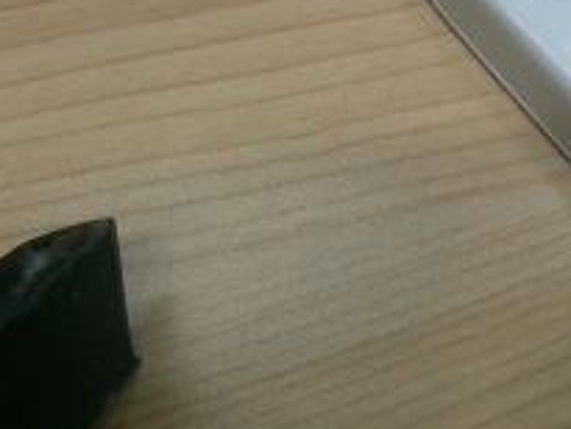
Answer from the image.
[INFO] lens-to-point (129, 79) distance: 12.7 cm.
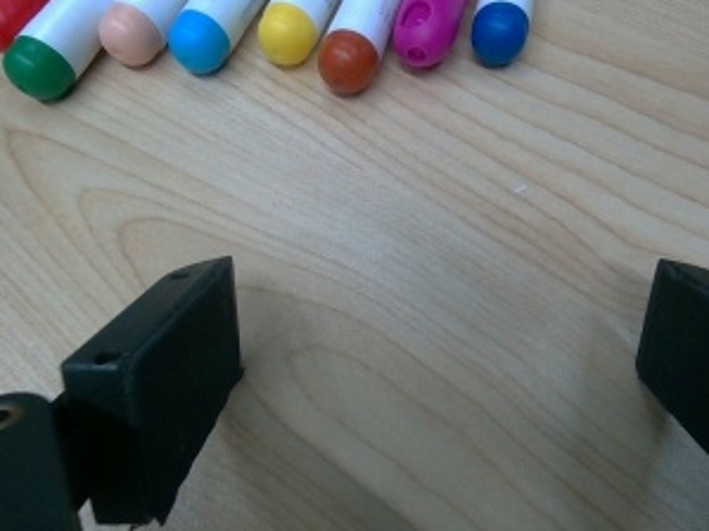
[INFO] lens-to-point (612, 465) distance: 9.0 cm.
